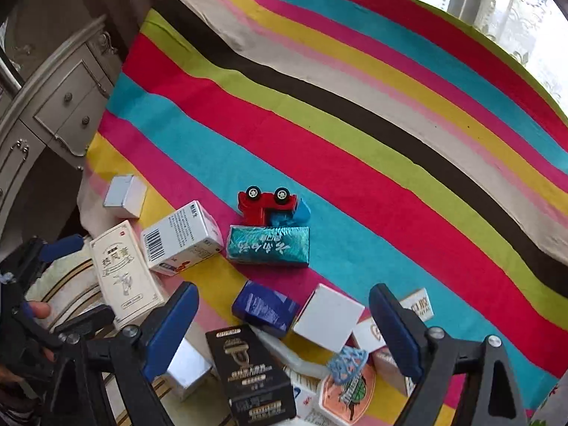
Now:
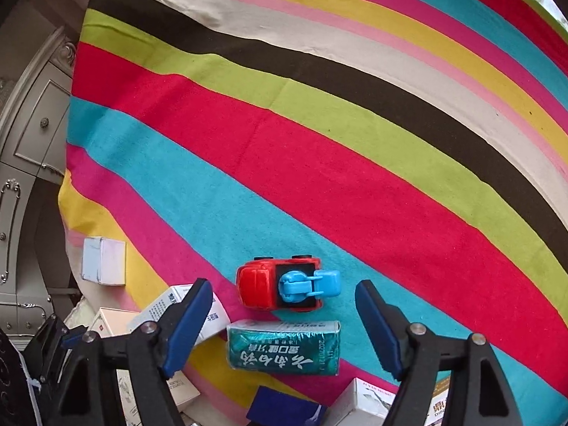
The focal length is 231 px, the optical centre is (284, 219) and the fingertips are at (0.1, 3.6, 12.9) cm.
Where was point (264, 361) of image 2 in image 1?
[255, 248]
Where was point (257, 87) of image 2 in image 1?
[264, 97]
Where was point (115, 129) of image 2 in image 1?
[154, 106]
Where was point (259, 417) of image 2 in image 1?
[244, 307]
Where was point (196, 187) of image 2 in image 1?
[215, 151]
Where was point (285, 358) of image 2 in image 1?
[270, 245]
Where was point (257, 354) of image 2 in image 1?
[250, 242]
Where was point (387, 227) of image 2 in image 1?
[344, 182]
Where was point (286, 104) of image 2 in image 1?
[284, 109]
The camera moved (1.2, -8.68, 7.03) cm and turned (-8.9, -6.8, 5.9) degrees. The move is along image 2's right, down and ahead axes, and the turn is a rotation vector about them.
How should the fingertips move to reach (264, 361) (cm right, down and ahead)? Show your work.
Match in image 1: (255, 248)
Lens distortion: too large to triangulate
Depth: about 11.9 cm
Right of the camera: about -1.2 cm
Down from the camera: about 8.5 cm
From the fingertips = (right, down, depth) - fingertips = (-1.2, 8.5, 11.9) - (0.1, 3.6, 12.9) = (-1.3, 4.9, -1.0) cm
Between the fingers? no
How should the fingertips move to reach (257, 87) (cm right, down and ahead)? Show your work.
Match in image 1: (264, 97)
Lens distortion: too large to triangulate
Depth: about 19.1 cm
Right of the camera: about -2.6 cm
Down from the camera: about -12.5 cm
From the fingertips = (right, down, depth) - fingertips = (-2.6, -12.5, 19.1) - (0.1, 3.6, 12.9) = (-2.7, -16.1, 6.2) cm
Between the fingers? no
